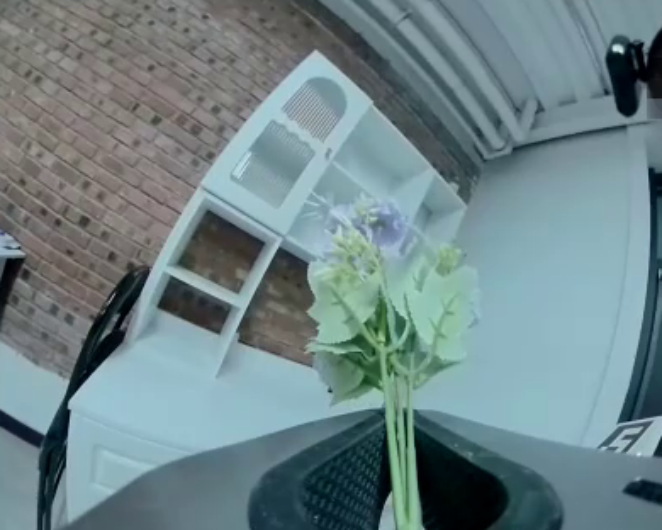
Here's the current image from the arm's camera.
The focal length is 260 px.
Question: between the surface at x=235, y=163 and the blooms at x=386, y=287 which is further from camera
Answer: The surface at x=235, y=163.

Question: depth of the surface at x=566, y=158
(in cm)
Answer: 110.9 centimetres.

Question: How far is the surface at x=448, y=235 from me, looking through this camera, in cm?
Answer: 117.5 centimetres.

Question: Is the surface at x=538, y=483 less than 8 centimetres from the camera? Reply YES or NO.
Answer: YES.

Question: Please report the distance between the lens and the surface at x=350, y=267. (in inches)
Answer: 4.8 inches.

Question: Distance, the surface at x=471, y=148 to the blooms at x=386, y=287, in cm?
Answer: 203.8 centimetres.

